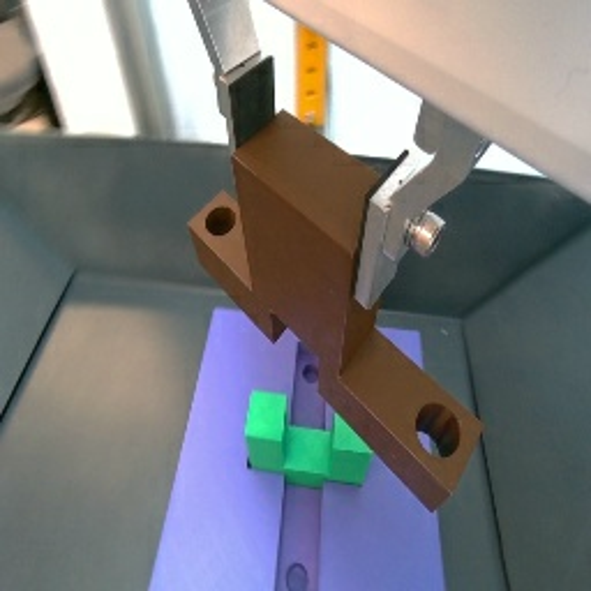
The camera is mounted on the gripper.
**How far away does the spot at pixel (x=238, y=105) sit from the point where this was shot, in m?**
0.137m

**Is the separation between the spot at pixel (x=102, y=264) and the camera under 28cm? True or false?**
false

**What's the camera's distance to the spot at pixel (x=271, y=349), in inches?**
15.2in

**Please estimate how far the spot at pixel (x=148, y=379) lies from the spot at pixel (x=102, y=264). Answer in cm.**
15.7cm

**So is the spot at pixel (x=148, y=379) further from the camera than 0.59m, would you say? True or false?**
false

